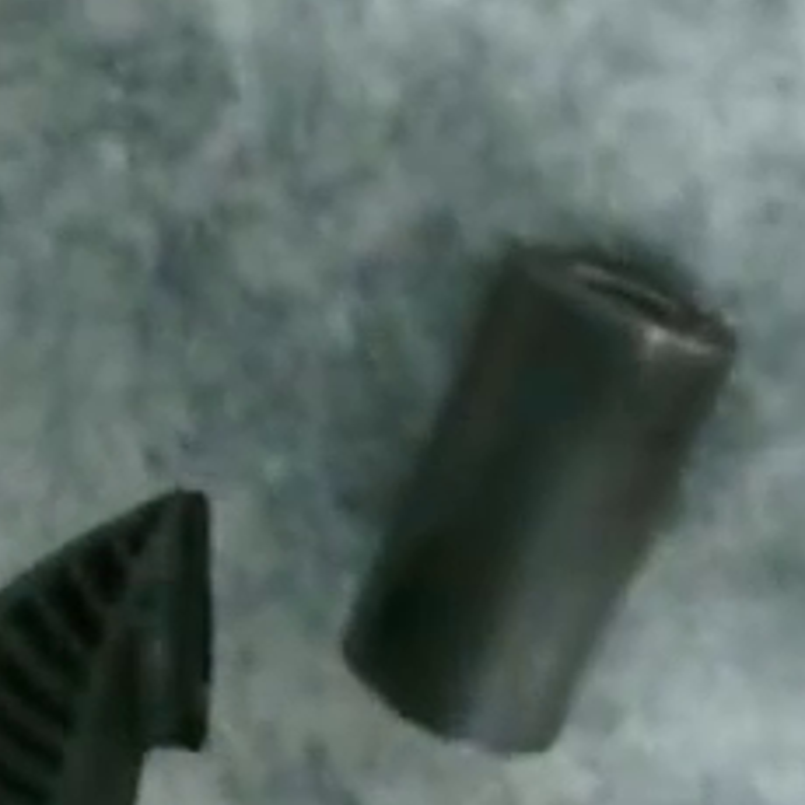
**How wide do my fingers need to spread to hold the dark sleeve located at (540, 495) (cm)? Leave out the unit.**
1.7

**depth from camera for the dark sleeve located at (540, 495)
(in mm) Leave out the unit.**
109

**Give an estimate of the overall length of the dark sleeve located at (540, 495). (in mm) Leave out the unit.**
39

